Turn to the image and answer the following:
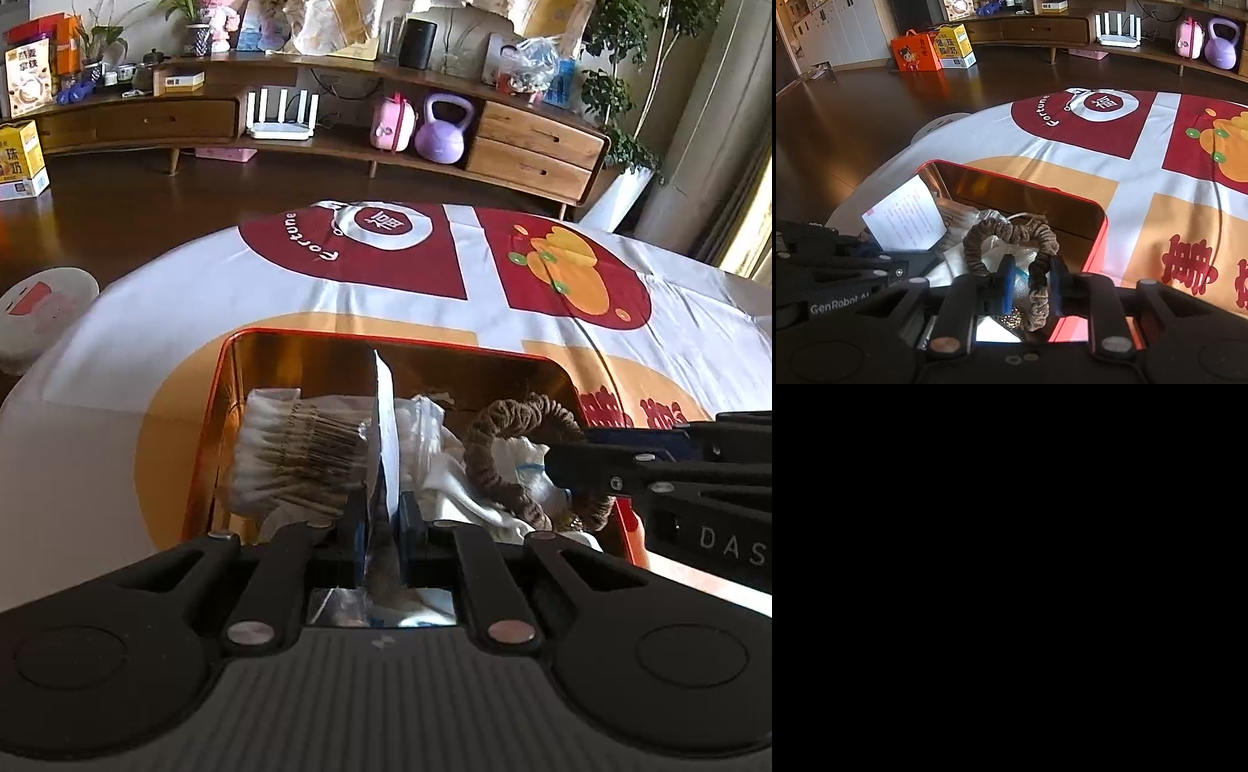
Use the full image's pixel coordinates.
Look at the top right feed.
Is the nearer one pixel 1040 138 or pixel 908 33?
pixel 1040 138

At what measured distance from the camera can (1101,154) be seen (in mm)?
335

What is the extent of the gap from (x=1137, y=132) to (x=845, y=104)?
250.6 centimetres

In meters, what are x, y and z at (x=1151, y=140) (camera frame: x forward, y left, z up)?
(0.335, -0.176, 0.065)

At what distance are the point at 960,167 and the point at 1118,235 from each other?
158 millimetres

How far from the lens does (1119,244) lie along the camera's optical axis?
0.813 feet

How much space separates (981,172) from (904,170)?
0.597 feet

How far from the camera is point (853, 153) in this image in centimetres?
153.3

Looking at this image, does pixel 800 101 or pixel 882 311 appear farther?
pixel 800 101

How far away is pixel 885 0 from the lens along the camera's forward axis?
6.681 ft

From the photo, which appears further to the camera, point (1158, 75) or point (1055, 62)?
point (1055, 62)

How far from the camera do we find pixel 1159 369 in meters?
0.043

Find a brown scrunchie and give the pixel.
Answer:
(1007, 239)

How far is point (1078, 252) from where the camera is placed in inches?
9.57

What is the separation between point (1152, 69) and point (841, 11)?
121.41 inches

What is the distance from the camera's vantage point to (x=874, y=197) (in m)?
0.363

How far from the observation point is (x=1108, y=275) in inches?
9.01

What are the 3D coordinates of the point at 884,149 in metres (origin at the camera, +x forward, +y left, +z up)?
(1.471, 0.695, 0.232)
